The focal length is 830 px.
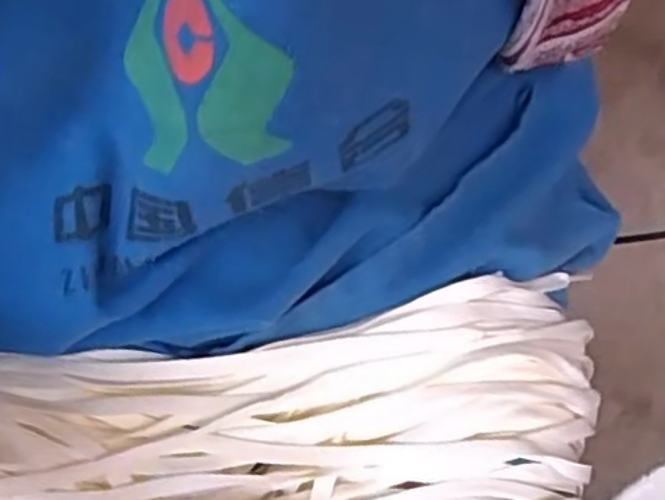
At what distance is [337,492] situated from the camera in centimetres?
34.7

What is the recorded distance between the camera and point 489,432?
13.57 inches

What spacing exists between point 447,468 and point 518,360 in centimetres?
5.7

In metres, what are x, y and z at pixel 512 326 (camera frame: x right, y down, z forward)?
(0.080, 0.035, 0.374)

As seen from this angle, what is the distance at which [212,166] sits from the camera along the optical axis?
0.26 metres

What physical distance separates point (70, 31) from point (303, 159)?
0.268ft

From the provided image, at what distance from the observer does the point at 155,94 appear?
26.4 cm

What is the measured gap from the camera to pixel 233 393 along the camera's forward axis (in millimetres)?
344

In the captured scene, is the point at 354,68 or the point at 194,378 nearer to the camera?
the point at 354,68

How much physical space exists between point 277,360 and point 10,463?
0.379 ft

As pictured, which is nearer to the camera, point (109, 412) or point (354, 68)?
point (354, 68)

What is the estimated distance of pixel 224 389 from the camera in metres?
0.34

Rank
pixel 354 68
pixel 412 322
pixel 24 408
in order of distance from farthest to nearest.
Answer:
pixel 412 322 > pixel 24 408 > pixel 354 68

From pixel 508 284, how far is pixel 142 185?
0.17 metres

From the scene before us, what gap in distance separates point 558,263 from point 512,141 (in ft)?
0.21

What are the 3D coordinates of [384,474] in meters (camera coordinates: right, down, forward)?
(0.022, 0.094, 0.343)

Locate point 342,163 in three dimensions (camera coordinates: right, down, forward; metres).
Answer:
(0.003, -0.029, 0.287)

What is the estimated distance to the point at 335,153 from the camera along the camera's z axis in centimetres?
28.3

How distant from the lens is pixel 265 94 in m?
0.24

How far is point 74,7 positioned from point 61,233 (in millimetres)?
82

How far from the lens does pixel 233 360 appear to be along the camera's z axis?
1.139 feet

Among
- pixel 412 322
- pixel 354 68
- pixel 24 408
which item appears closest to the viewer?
pixel 354 68

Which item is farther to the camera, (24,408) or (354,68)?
(24,408)
